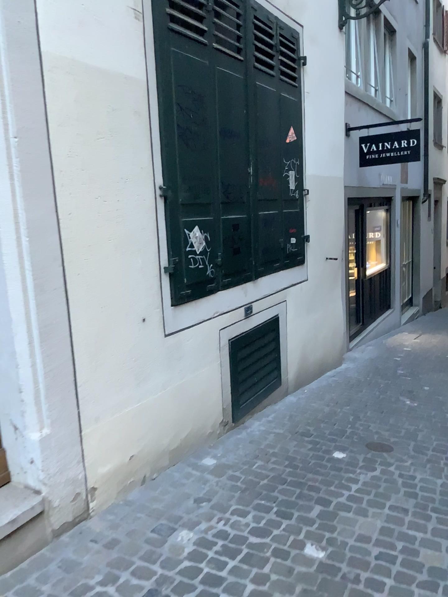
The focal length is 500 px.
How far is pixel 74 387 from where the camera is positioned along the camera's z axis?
229cm

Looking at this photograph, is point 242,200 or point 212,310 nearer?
point 212,310

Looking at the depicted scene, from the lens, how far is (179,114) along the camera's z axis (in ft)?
9.39

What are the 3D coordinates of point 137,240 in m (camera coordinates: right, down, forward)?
(-0.45, -0.27, 2.62)

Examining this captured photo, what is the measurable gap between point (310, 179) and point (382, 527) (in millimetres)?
3180

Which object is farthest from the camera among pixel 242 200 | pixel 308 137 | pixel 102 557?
pixel 308 137

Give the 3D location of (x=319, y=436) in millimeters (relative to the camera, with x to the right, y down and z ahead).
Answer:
(683, 1020, 3535)

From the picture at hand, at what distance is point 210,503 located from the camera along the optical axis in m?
2.55

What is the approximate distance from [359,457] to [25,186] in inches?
99.3

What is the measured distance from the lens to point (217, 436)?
3.44 m

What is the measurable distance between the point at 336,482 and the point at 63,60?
2551mm

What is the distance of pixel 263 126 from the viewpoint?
3.80 metres

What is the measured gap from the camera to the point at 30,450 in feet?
6.95

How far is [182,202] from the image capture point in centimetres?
293

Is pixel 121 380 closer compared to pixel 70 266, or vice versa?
pixel 70 266

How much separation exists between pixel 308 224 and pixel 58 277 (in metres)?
2.97

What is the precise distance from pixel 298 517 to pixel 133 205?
1.77 meters

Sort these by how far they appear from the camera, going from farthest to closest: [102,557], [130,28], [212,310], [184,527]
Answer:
1. [212,310]
2. [130,28]
3. [184,527]
4. [102,557]

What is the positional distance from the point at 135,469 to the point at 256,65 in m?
2.89

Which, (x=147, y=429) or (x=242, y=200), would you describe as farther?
(x=242, y=200)

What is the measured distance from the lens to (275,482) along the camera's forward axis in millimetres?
2799

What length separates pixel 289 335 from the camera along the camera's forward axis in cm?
443

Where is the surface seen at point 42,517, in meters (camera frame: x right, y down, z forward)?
(-0.77, 0.96, 2.13)
